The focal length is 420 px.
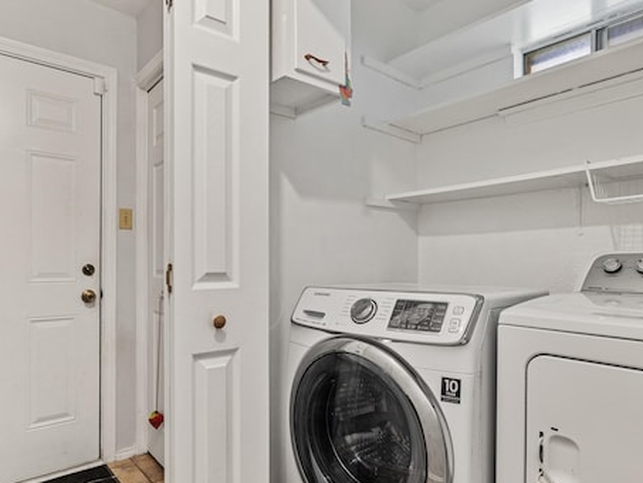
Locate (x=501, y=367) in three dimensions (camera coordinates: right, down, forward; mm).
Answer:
(488, 346, 1169)

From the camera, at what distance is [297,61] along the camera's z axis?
1515 millimetres

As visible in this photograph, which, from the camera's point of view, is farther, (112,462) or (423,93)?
(423,93)

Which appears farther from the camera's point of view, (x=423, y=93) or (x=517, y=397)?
(x=423, y=93)

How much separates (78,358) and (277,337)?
1.16 metres

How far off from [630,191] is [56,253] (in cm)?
261

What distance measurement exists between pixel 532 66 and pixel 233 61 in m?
1.62

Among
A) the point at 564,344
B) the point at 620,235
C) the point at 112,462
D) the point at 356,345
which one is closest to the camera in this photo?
the point at 564,344

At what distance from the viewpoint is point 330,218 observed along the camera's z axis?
6.49 ft

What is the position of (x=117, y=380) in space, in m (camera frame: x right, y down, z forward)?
(-1.14, 0.77, 2.19)

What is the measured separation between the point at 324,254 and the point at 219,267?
2.29 ft

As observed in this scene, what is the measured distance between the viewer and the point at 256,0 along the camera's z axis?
4.70ft

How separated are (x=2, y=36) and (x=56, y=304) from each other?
1319 millimetres

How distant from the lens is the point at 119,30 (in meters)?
2.32

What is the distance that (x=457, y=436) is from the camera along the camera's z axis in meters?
1.13

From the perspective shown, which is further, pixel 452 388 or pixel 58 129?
pixel 58 129

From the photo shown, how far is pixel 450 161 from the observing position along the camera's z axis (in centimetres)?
236

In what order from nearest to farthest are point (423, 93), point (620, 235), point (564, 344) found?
point (564, 344) → point (620, 235) → point (423, 93)

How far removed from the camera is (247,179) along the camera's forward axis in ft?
4.63

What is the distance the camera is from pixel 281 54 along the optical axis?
4.94 ft

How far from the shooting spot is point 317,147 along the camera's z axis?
6.38ft

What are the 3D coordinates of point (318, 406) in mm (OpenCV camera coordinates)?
(-15, 593, 1468)

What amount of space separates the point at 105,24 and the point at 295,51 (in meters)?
1.44
